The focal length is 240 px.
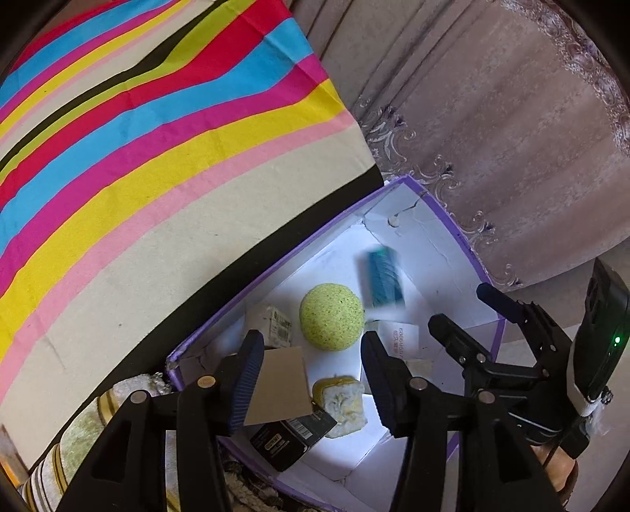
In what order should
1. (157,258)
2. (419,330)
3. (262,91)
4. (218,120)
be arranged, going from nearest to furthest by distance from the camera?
(157,258)
(218,120)
(262,91)
(419,330)

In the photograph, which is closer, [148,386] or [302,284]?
[148,386]

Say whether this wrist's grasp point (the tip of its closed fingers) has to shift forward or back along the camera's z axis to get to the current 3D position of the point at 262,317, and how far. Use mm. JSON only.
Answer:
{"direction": "forward", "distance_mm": 58}

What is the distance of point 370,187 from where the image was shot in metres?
0.233

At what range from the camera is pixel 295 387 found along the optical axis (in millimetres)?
151

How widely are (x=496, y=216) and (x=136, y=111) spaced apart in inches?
38.04

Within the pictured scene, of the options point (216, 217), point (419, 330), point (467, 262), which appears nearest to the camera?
point (216, 217)

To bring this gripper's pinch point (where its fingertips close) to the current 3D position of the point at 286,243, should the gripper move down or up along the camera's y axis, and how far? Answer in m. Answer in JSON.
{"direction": "up", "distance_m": 0.055}

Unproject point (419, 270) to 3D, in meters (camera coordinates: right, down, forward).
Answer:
(0.158, -0.001, 0.328)

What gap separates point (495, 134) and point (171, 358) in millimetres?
896

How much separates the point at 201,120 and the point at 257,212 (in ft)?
0.422

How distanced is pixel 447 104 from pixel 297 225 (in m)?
0.766

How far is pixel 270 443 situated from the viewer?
0.487ft

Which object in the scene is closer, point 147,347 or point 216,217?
point 147,347

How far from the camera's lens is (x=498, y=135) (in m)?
0.492

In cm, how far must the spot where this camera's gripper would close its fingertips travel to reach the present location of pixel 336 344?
14.0

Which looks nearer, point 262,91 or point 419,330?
point 262,91

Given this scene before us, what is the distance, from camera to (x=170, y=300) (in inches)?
5.32

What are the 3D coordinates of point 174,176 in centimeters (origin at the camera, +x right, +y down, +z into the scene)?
(-11.0, -7.7, 16.3)

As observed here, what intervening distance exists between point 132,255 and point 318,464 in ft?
0.927

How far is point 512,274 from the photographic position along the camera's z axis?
71.4cm

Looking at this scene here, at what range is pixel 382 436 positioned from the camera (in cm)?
25.2

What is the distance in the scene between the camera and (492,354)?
22.4cm

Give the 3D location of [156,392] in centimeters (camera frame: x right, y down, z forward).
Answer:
(-9.2, 7.2, 10.9)

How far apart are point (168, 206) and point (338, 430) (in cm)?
26.0

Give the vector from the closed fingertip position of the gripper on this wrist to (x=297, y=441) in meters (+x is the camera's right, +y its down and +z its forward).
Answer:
(-0.009, 0.088, 0.014)

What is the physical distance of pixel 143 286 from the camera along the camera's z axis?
131mm
